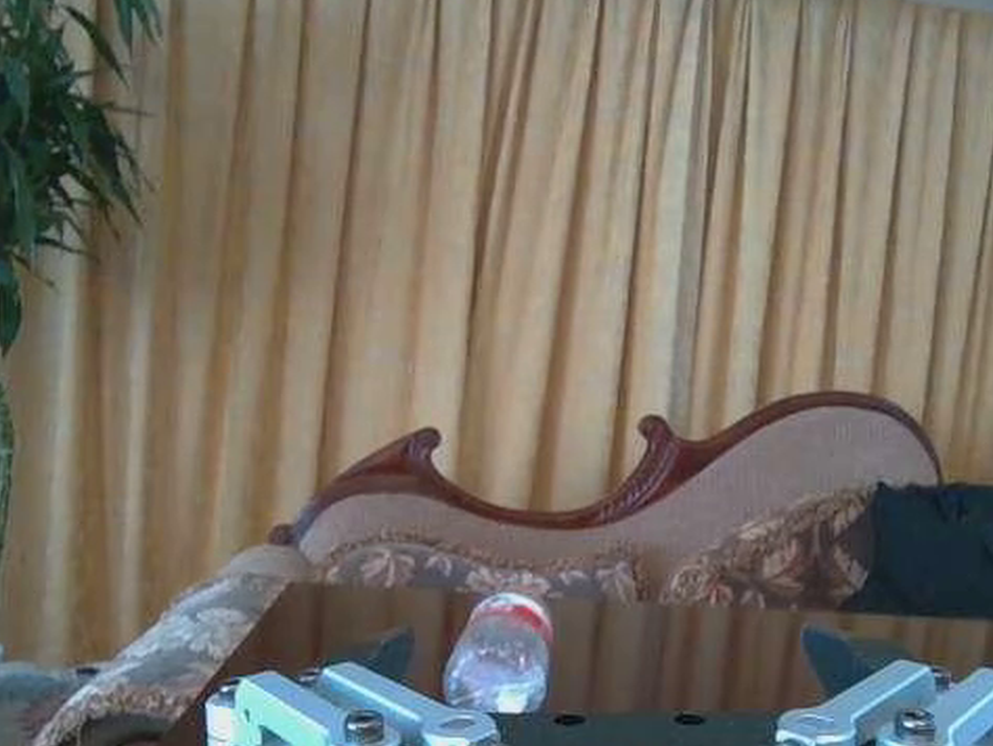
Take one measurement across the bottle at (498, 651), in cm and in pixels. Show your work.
Physical size ~ 6.3 cm
Opposite edges: (453, 647), (547, 657)
Size in pixels = sqrt((547 - 453)**2 + (657 - 647)**2) = 95 px
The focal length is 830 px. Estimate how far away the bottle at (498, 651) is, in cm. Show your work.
Distance = focal length * physical size / size in pixels = 830 * 6.3 / 95 = 55.0 cm
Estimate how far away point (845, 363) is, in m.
2.71
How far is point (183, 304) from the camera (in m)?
2.36
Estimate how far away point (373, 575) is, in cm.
168.6
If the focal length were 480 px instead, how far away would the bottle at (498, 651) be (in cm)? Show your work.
Distance = focal length * physical size / size in pixels = 480 * 6.3 / 95 = 31.8 cm
